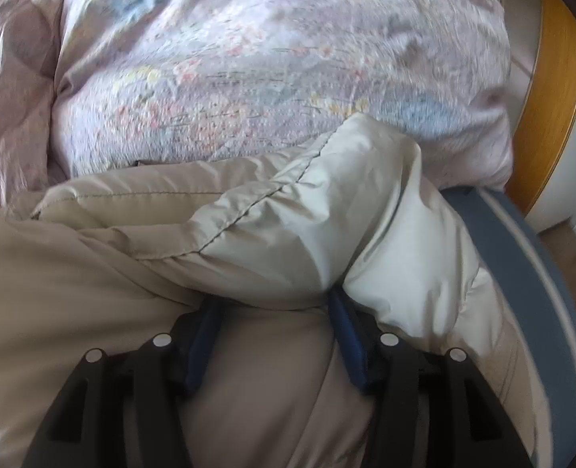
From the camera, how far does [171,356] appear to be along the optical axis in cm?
6.5

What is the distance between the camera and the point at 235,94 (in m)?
0.136

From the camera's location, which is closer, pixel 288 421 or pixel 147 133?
pixel 288 421

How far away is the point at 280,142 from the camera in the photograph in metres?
0.156

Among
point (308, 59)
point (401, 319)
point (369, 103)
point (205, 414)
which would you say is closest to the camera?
point (205, 414)

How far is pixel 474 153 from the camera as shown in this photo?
7.77 inches

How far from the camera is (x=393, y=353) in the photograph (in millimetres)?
67

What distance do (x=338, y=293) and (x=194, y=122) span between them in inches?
5.34

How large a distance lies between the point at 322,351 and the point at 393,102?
6.36 inches

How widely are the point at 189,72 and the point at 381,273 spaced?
0.528ft

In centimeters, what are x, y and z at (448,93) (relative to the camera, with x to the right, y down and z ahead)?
(13.5, -11.6, 14.6)

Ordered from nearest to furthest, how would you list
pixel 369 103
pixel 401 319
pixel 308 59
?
1. pixel 401 319
2. pixel 308 59
3. pixel 369 103

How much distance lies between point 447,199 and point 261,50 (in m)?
0.240

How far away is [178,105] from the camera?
135 mm

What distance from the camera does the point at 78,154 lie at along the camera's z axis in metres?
0.143

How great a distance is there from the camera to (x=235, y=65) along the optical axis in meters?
0.123

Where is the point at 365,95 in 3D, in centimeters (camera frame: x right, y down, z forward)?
(5.3, -9.2, 14.0)

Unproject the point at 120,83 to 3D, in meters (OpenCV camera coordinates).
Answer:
(-0.123, -0.113, 0.124)

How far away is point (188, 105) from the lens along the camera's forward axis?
0.446 feet

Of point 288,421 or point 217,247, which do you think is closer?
point 288,421

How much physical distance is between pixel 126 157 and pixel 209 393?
165 mm

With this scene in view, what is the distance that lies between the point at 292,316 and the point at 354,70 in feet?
0.495

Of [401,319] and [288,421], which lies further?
[401,319]
